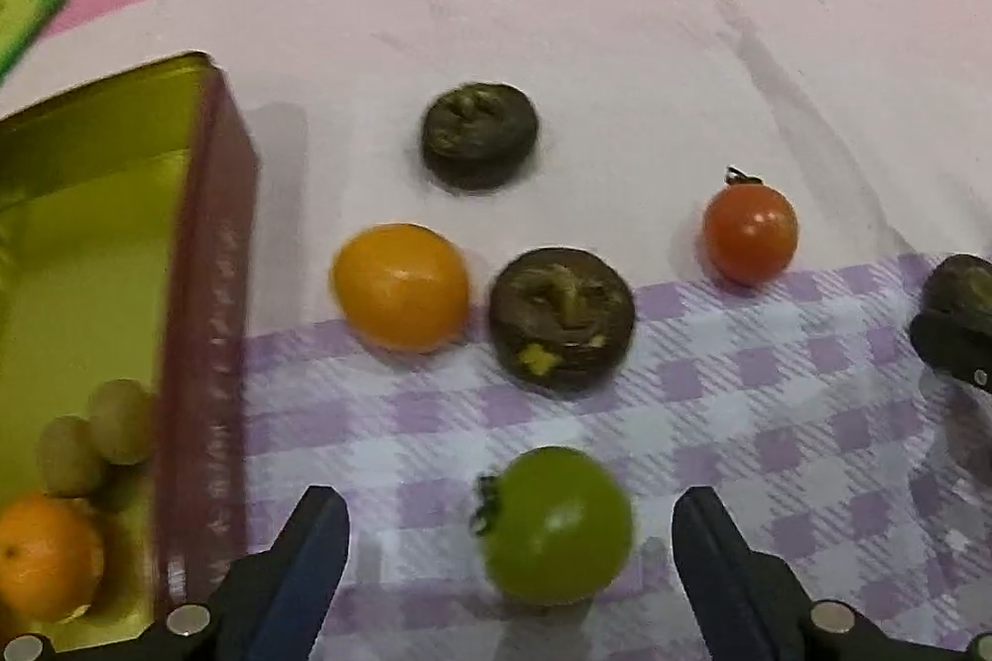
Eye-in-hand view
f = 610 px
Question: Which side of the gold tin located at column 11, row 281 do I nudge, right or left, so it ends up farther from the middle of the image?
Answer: right

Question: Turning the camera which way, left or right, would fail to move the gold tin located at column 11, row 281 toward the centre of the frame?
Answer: right

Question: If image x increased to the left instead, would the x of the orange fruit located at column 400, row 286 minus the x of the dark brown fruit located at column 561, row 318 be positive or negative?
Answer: positive

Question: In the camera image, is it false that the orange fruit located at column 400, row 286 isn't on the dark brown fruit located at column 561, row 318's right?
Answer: no

